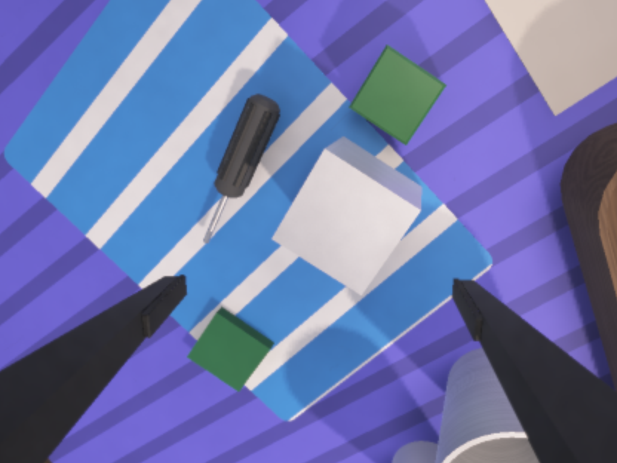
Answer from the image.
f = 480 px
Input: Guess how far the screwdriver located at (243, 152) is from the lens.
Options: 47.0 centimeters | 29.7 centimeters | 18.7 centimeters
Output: 29.7 centimeters
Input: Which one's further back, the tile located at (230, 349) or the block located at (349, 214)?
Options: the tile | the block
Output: the tile
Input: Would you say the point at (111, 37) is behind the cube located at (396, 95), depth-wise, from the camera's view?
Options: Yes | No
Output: Yes
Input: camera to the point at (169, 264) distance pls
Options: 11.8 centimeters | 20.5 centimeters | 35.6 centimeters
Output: 35.6 centimeters
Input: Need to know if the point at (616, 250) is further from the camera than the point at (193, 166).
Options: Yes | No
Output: No
